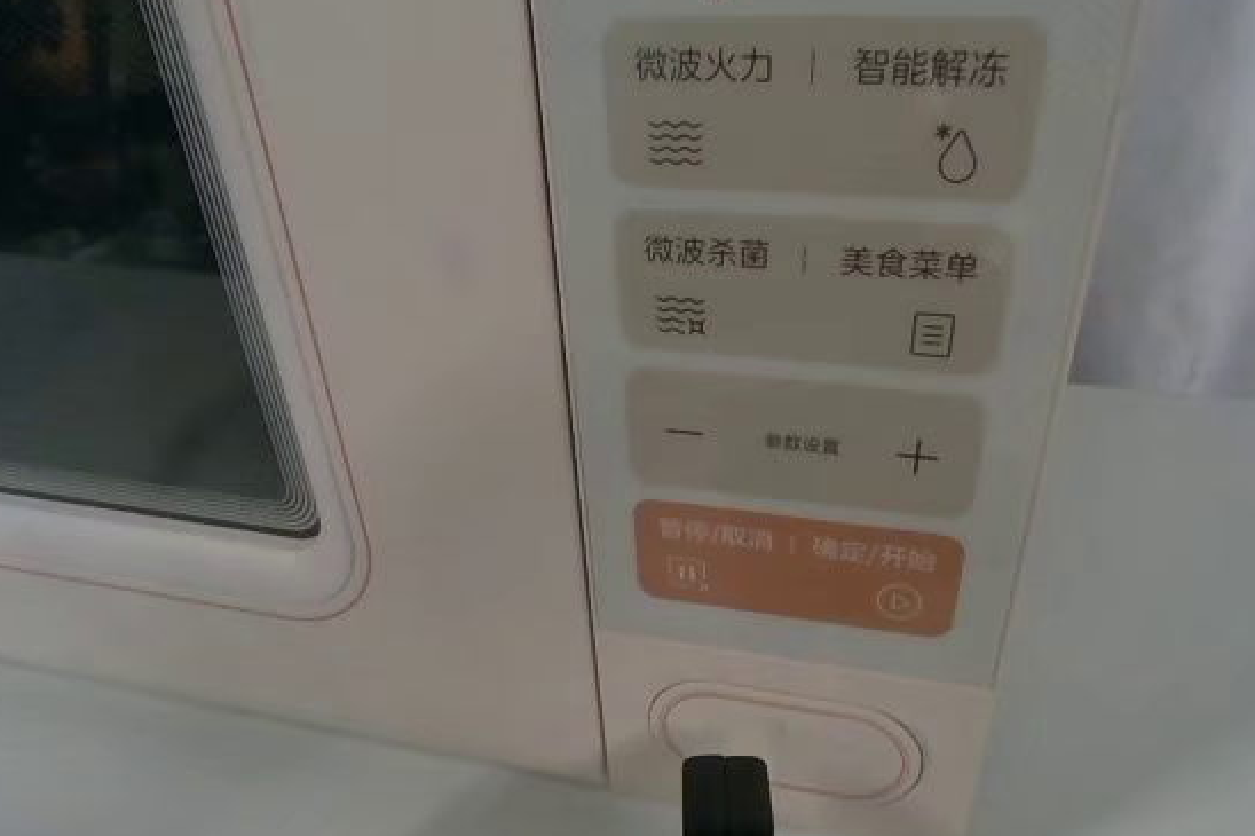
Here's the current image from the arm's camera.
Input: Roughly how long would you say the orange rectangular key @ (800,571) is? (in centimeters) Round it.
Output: ~6 cm
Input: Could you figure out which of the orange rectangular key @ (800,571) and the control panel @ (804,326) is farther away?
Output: the orange rectangular key
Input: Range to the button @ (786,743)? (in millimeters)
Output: ~191 mm
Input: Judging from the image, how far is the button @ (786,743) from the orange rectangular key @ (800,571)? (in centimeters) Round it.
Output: ~5 cm
